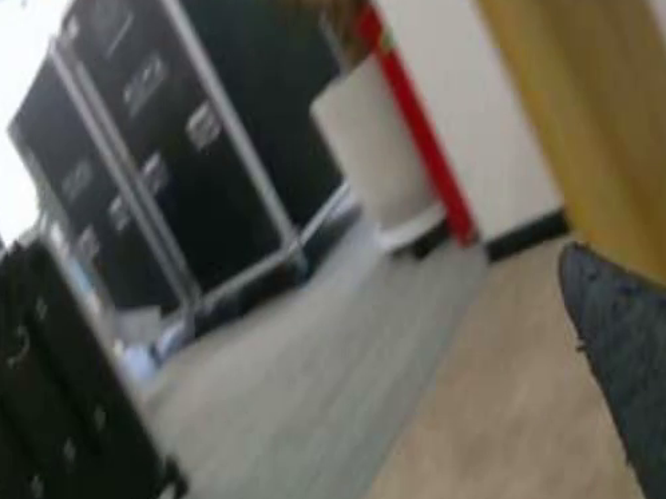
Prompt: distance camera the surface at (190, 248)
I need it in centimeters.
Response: 286.4 centimeters

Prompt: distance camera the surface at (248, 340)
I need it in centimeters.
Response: 254.8 centimeters

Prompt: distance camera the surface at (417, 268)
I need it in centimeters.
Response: 198.2 centimeters

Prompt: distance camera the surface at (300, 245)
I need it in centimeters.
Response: 259.7 centimeters

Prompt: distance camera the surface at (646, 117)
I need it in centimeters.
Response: 92.7 centimeters

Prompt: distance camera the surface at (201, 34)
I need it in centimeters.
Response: 250.6 centimeters

